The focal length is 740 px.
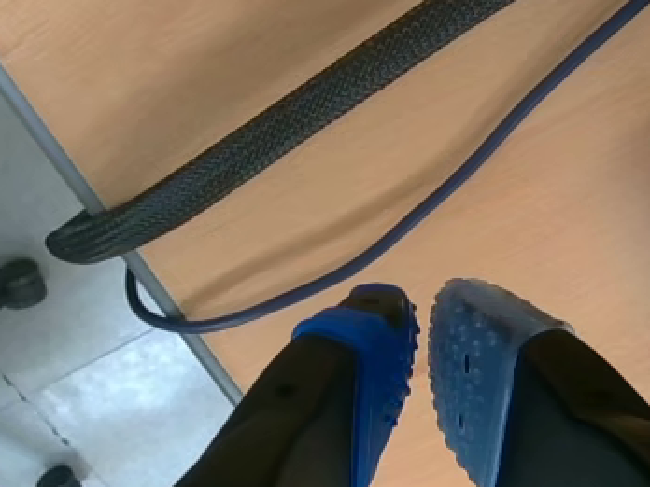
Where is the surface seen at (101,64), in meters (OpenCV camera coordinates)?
(-0.077, -0.062, 0.262)

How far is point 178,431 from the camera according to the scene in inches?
49.37

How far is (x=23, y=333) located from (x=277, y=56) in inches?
40.82

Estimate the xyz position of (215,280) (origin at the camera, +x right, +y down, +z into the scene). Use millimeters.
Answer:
(-44, 15, 299)

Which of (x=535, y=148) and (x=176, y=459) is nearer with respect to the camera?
(x=535, y=148)

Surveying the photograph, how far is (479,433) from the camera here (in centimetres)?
11.0

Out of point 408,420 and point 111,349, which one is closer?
point 408,420

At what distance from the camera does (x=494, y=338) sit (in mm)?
103

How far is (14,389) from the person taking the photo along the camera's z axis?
1.21 metres

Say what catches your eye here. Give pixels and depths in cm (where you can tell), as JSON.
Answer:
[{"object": "black cable", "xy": [406, 45]}, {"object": "grey floor", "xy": [127, 418], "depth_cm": 123.9}, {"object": "brown wooden table", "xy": [314, 8], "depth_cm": 25.6}]

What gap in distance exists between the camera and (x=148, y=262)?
294mm

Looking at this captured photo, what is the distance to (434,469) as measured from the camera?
34.3 centimetres

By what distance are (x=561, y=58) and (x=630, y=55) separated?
25 mm

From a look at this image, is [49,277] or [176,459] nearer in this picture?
[49,277]

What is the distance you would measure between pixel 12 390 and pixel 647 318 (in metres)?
1.13

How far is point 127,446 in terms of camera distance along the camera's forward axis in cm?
126.3

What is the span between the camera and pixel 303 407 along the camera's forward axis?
8.5cm

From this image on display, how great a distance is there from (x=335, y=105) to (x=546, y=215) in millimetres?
104
